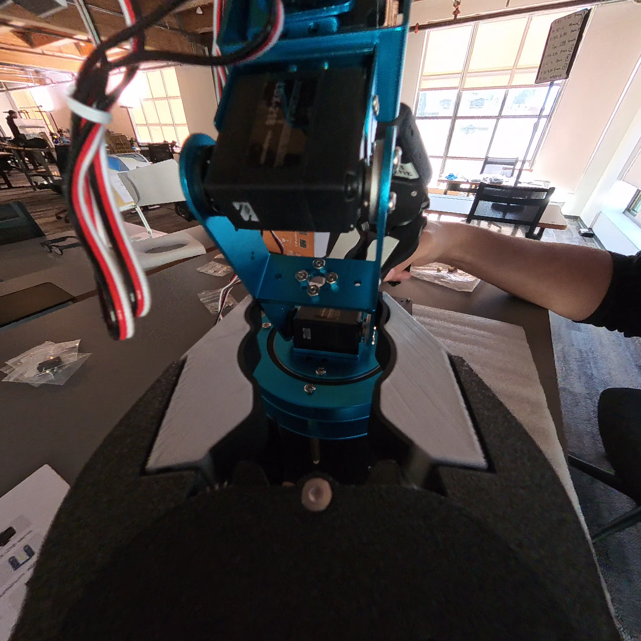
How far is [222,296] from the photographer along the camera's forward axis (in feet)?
1.286

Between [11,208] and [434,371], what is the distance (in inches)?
84.08

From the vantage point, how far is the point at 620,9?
338.8cm

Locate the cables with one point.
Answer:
(104,215)

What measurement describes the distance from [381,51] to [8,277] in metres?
1.525

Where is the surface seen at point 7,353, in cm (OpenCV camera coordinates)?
(-34.9, 3.7, 30.0)

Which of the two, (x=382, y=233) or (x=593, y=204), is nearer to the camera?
(x=382, y=233)

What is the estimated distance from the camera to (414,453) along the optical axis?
64 millimetres

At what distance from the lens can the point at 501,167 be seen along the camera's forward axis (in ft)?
13.794

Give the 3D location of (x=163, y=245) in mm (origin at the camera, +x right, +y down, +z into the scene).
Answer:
(-334, -159, 572)

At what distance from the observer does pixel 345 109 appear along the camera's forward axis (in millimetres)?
70

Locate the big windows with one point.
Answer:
[485,114]

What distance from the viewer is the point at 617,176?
12.310 ft

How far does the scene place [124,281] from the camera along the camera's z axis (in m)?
0.076

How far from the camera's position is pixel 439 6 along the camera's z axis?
4.271 meters

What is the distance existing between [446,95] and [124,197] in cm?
611.8

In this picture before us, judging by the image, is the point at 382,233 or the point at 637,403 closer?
the point at 382,233

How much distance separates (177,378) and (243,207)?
0.179ft

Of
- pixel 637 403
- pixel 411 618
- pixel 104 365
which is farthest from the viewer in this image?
pixel 637 403
